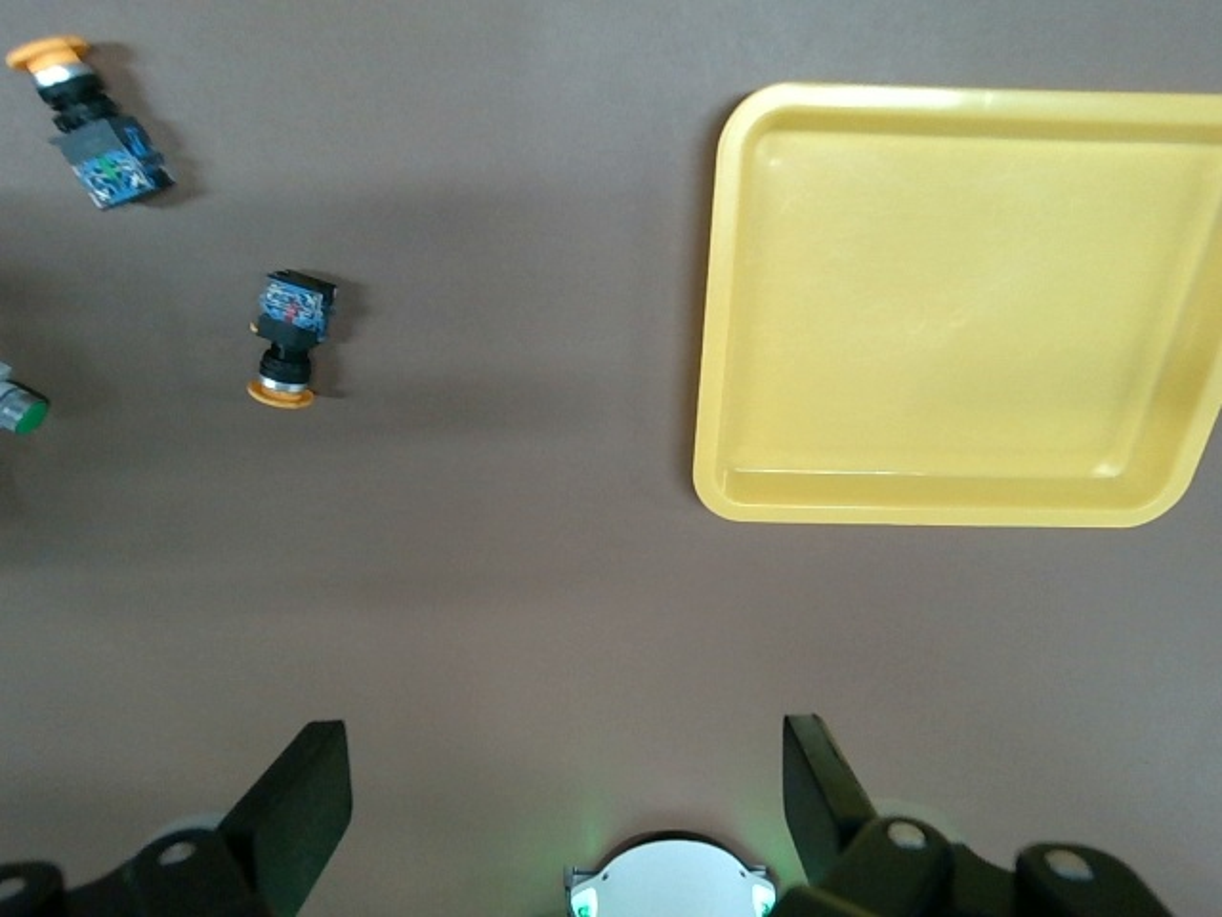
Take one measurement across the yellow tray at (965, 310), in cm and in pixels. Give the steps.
True size ≈ 26.5 cm
Edges: (955, 522), (967, 90)
Apparent size = √((967 − 955)² + (522 − 90)²) = 432 px
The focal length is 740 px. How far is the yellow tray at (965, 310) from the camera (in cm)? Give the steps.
Distance from the camera = focal length × true size / apparent size = 740 × 26.5 / 432 = 45.4 cm
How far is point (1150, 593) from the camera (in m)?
0.554
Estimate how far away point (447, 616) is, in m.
0.555
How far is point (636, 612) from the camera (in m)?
0.556
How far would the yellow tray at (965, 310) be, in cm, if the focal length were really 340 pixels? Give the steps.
Distance from the camera = focal length × true size / apparent size = 340 × 26.5 / 432 = 20.9 cm
